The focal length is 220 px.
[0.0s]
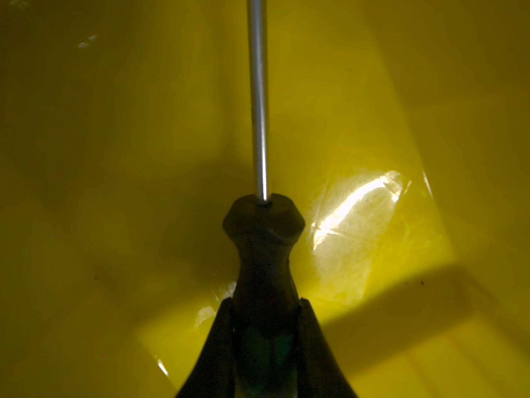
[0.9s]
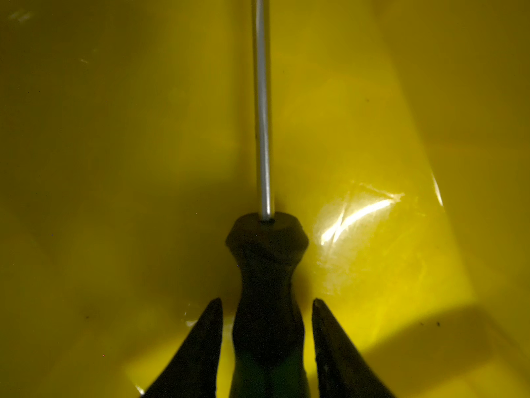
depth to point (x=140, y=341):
11 centimetres.
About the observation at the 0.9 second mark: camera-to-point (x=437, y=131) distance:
8 centimetres.
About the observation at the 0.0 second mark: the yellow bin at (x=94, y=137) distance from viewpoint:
10 centimetres.
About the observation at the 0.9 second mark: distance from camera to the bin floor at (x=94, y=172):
9 centimetres.
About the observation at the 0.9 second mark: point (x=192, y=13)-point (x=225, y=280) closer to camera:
Point (x=192, y=13).
